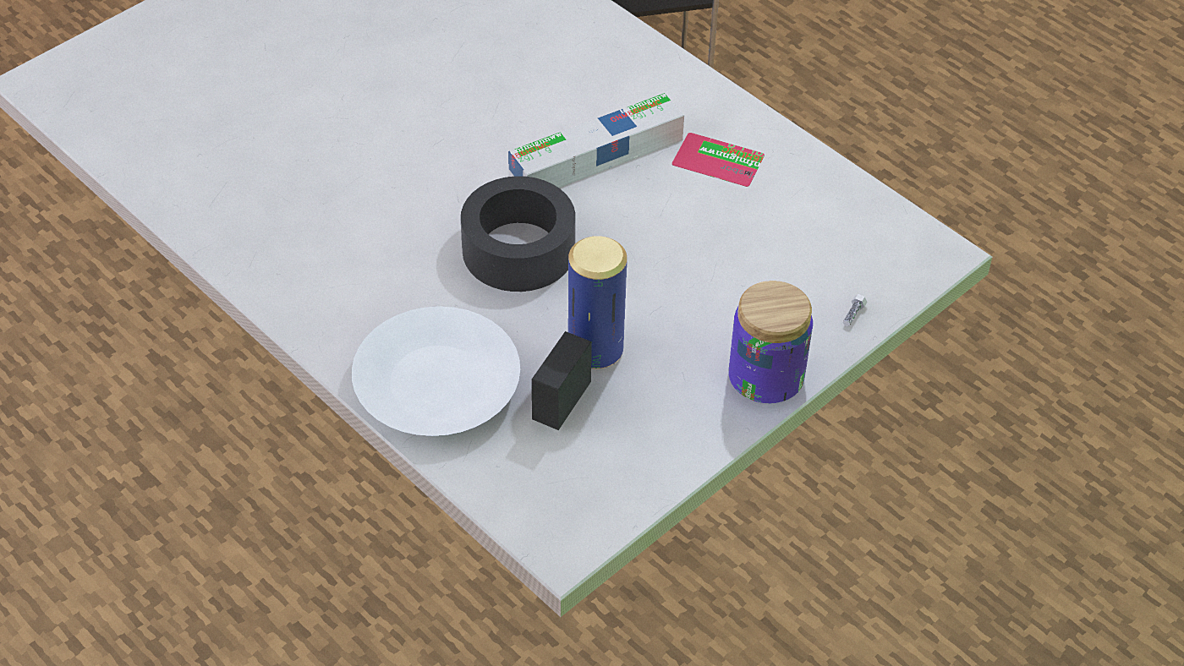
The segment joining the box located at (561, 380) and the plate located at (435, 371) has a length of 0.14m.
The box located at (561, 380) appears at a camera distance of 1.69m.
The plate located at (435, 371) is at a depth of 1.77m.
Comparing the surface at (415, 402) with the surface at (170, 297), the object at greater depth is the surface at (170, 297).
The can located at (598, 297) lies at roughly 1.69m from the camera.
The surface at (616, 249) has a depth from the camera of 1.69m.
